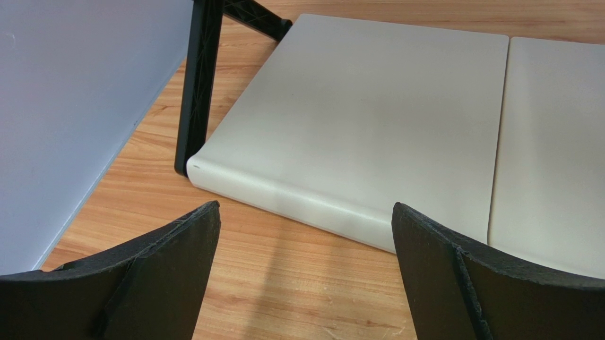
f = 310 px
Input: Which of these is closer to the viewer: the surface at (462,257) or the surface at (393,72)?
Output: The surface at (462,257), I think.
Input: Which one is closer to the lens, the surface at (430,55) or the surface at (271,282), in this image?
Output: The surface at (271,282) is closer.
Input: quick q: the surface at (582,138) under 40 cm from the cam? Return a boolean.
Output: True
